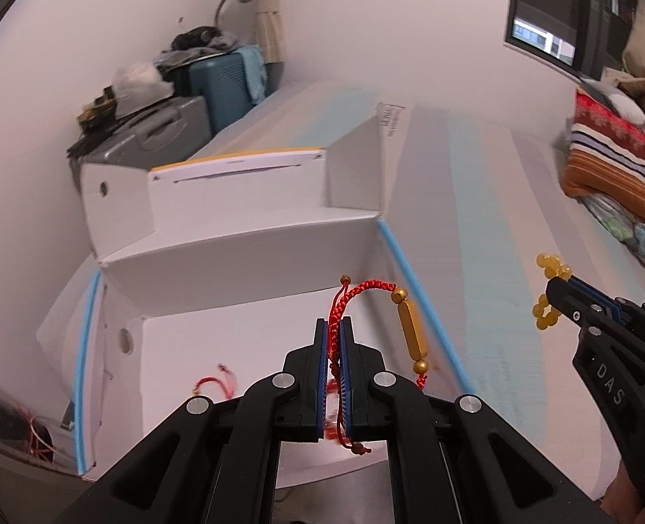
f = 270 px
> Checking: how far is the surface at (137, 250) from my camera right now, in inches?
9.9 in from the camera.
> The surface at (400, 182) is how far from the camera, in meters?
About 0.603 m.
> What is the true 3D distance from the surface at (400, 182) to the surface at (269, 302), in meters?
It comes to 0.424 m.
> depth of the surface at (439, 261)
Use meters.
0.426 m, roughly.
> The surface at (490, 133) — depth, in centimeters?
It's roughly 85.6 cm from the lens.
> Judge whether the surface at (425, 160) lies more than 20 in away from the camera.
Yep
